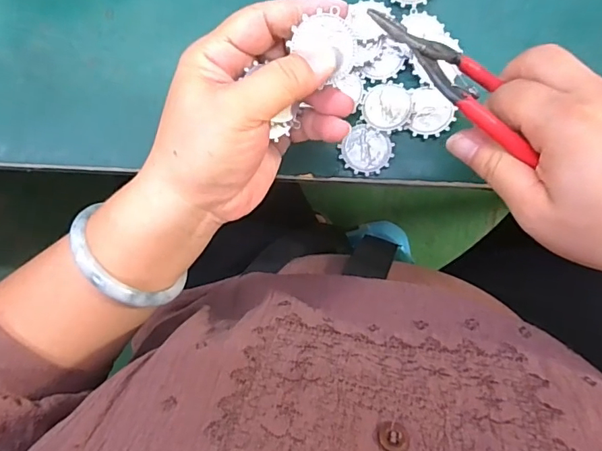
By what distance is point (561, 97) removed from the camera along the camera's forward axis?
20.1 cm

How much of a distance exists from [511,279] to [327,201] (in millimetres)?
590

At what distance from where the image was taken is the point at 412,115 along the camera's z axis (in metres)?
0.296

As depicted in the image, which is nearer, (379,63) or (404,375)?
(404,375)

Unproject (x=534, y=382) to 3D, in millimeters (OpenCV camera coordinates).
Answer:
(108, 73, 221)

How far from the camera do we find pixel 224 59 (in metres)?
0.222

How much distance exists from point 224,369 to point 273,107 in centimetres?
12.0

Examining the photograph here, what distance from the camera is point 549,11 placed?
0.299 m

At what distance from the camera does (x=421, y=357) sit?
235 mm

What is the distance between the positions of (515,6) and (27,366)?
0.356 m

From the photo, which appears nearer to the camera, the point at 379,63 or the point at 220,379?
the point at 220,379

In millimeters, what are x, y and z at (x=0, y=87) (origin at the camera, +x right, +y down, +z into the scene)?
(-211, -97, 322)

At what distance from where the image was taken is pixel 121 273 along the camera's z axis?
231 mm

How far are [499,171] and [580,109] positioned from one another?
41mm

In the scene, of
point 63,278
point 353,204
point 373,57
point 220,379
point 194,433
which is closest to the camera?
point 194,433

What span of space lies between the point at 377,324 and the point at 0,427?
20.2 centimetres

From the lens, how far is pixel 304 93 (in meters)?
0.214

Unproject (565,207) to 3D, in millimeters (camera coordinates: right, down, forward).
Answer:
(111, -8, 200)

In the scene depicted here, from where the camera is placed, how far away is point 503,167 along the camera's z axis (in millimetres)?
219

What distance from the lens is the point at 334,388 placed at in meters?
0.207

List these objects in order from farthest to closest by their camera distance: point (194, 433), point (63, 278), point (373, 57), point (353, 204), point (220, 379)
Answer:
1. point (353, 204)
2. point (373, 57)
3. point (63, 278)
4. point (220, 379)
5. point (194, 433)

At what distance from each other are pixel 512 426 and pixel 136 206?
0.634 feet

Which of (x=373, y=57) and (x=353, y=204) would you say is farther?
(x=353, y=204)
